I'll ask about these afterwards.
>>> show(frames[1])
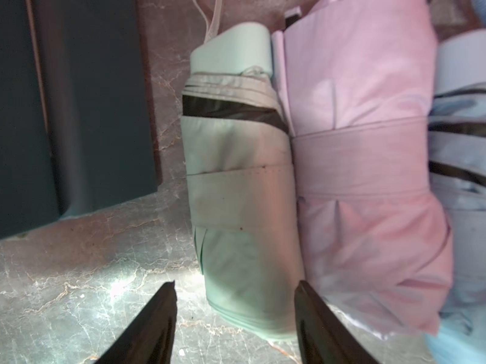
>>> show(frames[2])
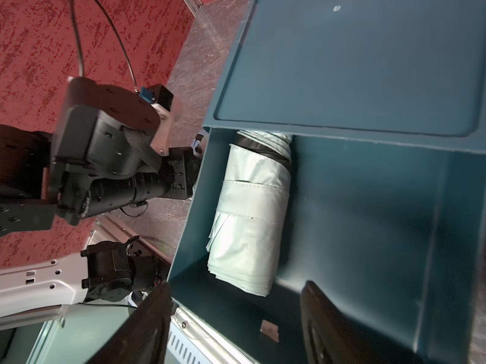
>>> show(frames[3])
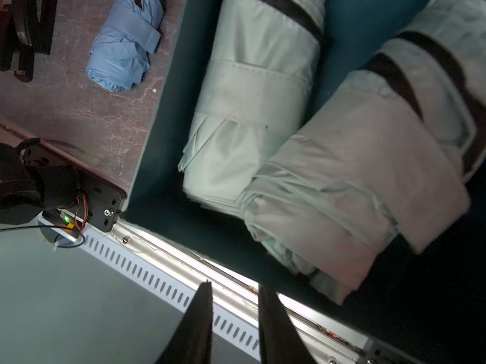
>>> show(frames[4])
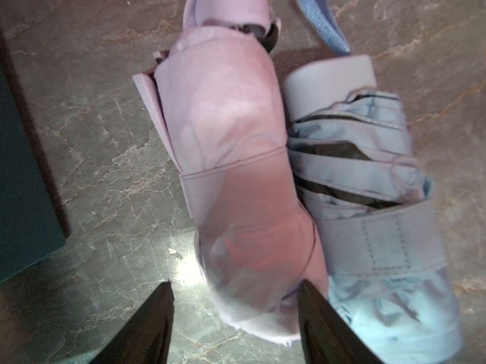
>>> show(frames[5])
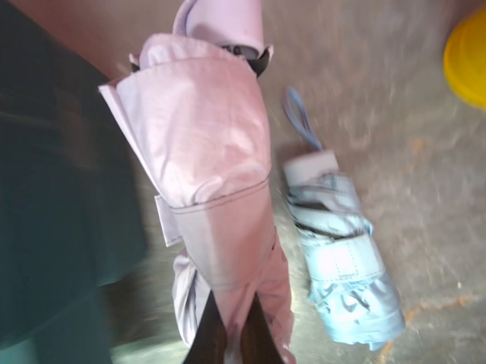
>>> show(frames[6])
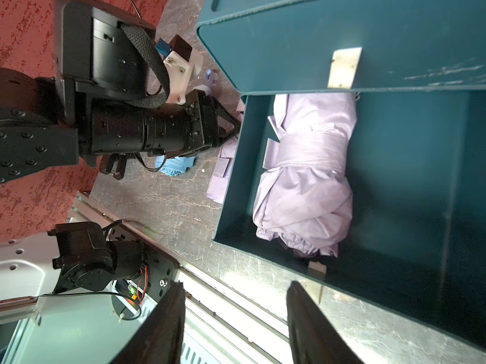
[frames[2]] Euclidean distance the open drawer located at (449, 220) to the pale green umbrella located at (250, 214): 5.2 inches.
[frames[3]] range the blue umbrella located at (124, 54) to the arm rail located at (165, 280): 12.7 inches.
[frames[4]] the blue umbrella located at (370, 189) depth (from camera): 4.0 inches.
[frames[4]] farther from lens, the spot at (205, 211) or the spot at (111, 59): The spot at (111, 59).
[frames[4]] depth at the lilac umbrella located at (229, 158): 3.6 inches.
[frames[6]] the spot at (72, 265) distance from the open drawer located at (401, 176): 15.2 inches.
